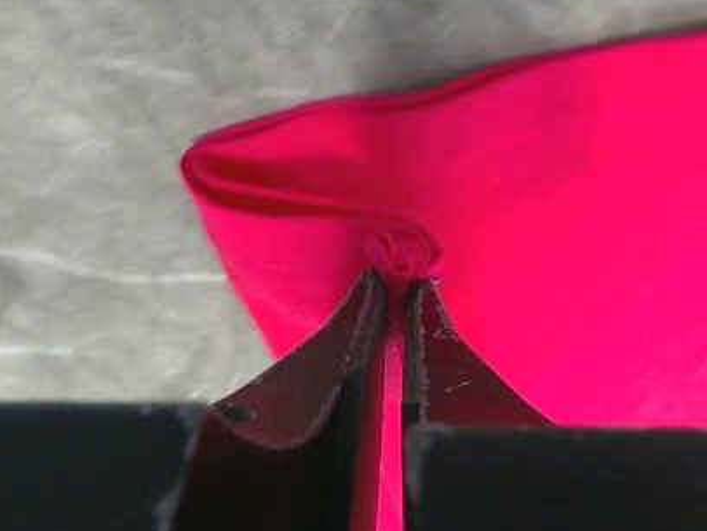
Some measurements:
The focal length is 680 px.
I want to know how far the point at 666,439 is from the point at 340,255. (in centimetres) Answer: about 14 cm
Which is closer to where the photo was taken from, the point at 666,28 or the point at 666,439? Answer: the point at 666,439
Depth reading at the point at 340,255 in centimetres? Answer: about 18 cm
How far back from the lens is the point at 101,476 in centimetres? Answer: about 3 cm
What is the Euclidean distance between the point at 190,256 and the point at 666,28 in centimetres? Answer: about 14 cm
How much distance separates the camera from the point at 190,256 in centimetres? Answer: about 20 cm
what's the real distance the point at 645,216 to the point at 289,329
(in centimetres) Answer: about 11 cm
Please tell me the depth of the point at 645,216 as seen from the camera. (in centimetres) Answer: about 19 cm
